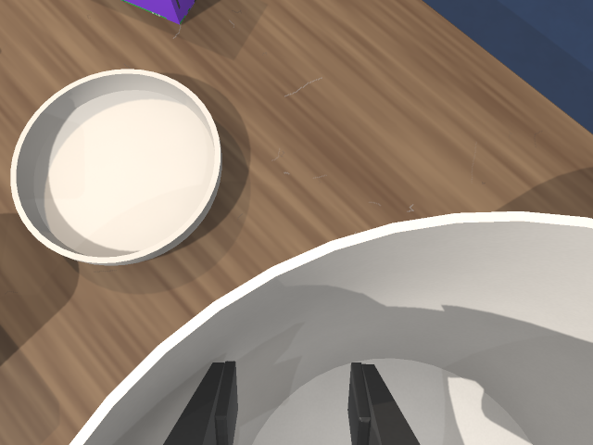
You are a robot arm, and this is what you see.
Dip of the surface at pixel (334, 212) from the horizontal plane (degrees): 0
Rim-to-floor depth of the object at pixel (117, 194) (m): 0.010
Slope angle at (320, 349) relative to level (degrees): 75
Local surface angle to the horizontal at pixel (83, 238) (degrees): 0
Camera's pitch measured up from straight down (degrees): 17
